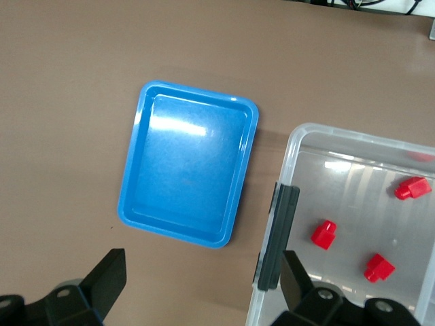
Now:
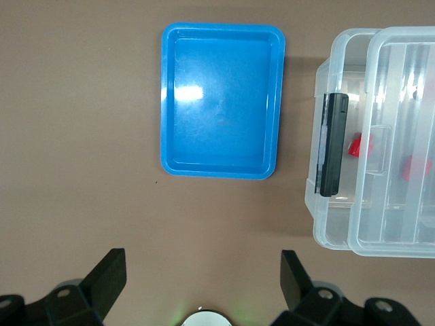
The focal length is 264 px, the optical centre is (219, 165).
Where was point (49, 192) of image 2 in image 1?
[5, 216]
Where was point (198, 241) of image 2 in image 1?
[141, 298]
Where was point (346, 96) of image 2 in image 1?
[298, 188]
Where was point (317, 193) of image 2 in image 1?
[254, 283]
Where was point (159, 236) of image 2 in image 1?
hidden
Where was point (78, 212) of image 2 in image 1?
[28, 242]
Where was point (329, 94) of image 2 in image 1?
[280, 184]
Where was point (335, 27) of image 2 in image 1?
[313, 110]
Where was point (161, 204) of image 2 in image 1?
hidden
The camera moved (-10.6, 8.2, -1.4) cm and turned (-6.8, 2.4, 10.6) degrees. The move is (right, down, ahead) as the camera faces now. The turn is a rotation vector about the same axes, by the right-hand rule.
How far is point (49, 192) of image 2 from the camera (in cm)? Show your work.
Match in image 1: (5, 216)
Lens distortion: small
Corrected for the turn = (5, 216) rotated by (6.8, -2.4, -10.6) degrees = (2, 225)
Parallax in x = 2 − 49 = -47 px
Pixels from centre = 2 − 219 = -217 px
Depth = (focal length × move right − pixels from centre × move ahead) / parallax = (264 × (-10.6) − (-217) × (-1.4)) / (-47) = (-2798.4 − 303.8) / (-47) = -3102.2 / (-47) = 66.0 cm
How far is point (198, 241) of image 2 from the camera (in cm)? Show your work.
Match in image 1: (141, 298)
Lens distortion: small
Corrected for the turn = (141, 298) rotated by (6.8, -2.4, -10.6) degrees = (155, 274)
Parallax in x = 155 − 198 = -43 px
Pixels from centre = 155 − 219 = -64 px
Depth = (focal length × move right − pixels from centre × move ahead) / parallax = (264 × (-10.6) − (-64) × (-1.4)) / (-43) = (-2798.4 − 89.6) / (-43) = -2888 / (-43) = 67.2 cm
